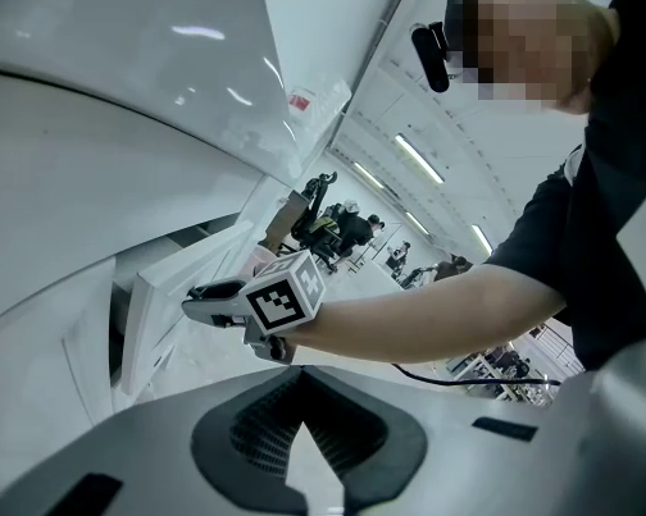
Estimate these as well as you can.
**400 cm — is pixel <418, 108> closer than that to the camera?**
Yes.

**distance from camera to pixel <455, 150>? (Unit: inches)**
110.1 in.

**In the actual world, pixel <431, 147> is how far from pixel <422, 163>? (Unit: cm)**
Looks like 38.7 cm.

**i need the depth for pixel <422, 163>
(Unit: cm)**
331.1 cm.

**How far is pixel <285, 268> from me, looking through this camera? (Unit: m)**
The depth is 0.207 m.

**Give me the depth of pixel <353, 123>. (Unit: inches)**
Pixel <353, 123> sits about 158.1 in away.

